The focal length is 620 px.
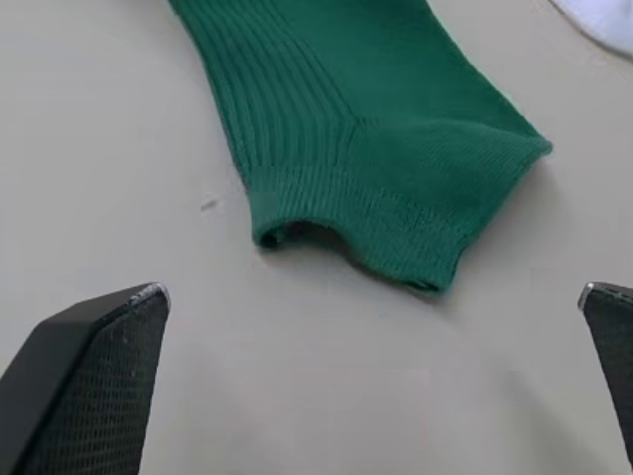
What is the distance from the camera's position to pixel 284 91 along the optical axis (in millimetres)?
183

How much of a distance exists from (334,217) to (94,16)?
10.6 cm

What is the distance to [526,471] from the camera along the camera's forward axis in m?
0.134

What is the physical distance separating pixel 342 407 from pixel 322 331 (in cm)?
1.9

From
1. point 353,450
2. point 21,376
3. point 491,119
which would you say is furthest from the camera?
point 491,119

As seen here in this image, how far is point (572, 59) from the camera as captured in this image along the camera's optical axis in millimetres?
214

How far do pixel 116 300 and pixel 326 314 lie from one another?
2.73 inches

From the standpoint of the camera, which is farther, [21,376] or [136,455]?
[136,455]

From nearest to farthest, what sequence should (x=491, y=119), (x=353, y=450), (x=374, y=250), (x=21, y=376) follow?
(x=21, y=376) → (x=353, y=450) → (x=374, y=250) → (x=491, y=119)

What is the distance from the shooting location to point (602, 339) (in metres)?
0.097

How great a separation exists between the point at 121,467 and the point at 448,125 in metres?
0.130

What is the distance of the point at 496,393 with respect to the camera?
14.4 cm

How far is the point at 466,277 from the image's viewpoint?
0.525 ft

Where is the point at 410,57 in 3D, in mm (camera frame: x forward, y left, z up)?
(197, -30, 57)

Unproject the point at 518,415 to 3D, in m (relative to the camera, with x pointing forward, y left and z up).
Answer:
(0.142, -0.047, -0.041)

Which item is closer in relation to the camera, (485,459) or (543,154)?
(485,459)

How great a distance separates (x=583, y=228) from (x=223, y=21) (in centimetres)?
12.6

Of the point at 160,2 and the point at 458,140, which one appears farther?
the point at 160,2

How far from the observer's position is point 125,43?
192mm

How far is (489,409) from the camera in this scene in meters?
0.142

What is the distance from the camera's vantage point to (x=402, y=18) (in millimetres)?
205

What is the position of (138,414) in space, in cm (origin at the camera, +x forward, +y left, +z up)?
(8.9, 2.5, -2.5)
